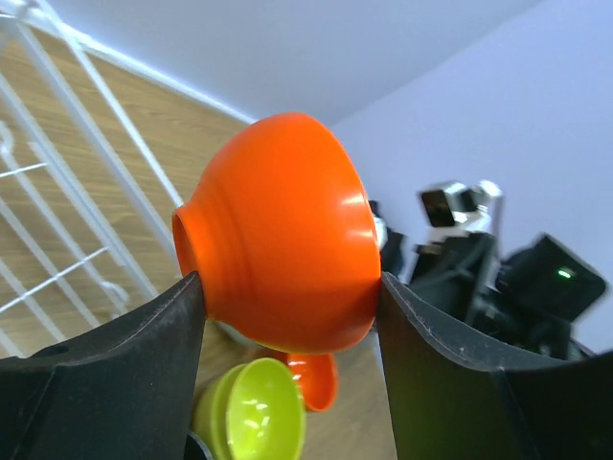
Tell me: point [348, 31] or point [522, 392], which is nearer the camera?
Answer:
Of point [348, 31] and point [522, 392], the shallower in depth is point [522, 392].
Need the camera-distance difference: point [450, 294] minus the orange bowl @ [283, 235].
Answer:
The front-to-back separation from the orange bowl @ [283, 235] back to point [450, 294] is 16.6 cm.
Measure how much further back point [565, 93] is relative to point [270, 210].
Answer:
Subtracting the depth of point [270, 210] from that of point [565, 93] gives 57.8 cm.
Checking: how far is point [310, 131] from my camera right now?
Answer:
From the viewpoint of this photo, point [310, 131] is 13.9 cm away.
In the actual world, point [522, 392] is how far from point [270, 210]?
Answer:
As the crow flies, point [522, 392] to point [270, 210] is 9.4 cm.
